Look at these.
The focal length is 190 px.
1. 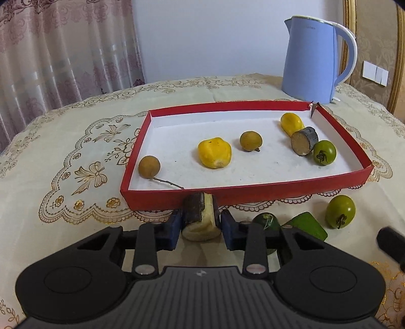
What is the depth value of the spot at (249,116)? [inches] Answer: 12.8 inches
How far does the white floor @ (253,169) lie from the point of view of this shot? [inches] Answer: 9.2 inches
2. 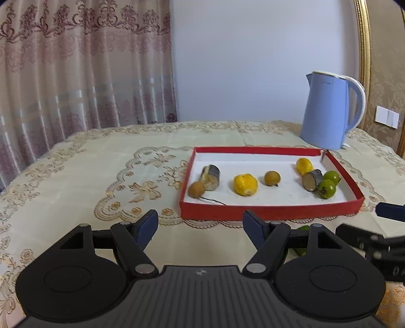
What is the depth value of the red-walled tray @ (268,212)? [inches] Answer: 9.9 inches
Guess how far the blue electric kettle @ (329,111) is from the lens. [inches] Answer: 17.4 inches
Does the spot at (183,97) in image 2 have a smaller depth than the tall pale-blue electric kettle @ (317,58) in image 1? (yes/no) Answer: no
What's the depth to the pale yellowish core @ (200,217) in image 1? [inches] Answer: 5.4 inches
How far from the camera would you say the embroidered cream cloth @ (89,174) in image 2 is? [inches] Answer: 15.5 inches
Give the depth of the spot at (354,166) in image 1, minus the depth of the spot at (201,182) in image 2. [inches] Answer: -4.0 inches
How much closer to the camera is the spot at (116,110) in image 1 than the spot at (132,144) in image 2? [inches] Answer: 4.8 inches
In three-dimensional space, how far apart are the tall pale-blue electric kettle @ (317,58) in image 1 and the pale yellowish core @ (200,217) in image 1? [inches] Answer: 18.2 inches
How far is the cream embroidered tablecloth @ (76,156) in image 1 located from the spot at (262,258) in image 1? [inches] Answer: 13.1 inches
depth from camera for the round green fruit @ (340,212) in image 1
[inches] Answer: 5.7 inches
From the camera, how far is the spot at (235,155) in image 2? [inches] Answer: 16.3 inches
